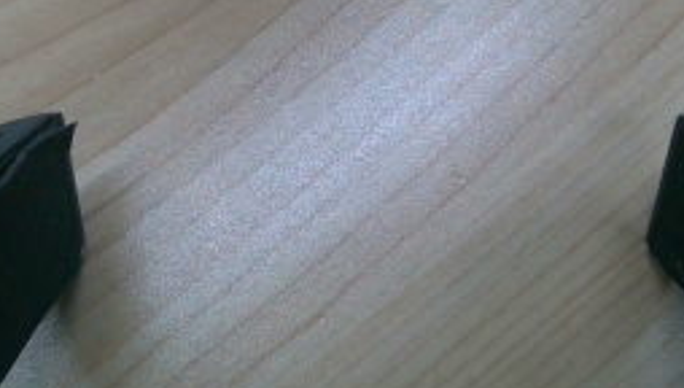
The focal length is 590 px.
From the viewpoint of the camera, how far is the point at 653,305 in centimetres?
9.7

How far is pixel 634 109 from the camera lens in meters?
0.107

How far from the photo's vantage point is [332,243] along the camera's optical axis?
9.8cm

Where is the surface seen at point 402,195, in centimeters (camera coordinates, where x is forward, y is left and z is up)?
(10.1, -1.0, 0.0)

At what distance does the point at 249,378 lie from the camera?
3.58 inches

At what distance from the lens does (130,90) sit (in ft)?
0.344

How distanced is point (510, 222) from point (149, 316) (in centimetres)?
6.1

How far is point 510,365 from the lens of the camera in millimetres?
93

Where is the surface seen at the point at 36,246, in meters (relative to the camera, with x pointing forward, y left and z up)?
(0.075, 0.039, -0.007)

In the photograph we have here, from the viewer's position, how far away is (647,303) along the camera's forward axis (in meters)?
0.097

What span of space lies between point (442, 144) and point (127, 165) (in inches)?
2.17

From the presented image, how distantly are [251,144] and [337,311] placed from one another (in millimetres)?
32

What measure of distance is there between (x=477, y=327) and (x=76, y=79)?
8.2cm

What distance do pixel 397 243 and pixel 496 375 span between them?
0.025 meters

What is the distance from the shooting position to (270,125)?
0.104 meters

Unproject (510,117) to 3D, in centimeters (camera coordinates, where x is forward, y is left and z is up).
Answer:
(10.6, -3.0, 1.4)

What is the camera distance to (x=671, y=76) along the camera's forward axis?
11.0 cm

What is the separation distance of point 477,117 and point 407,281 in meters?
0.033
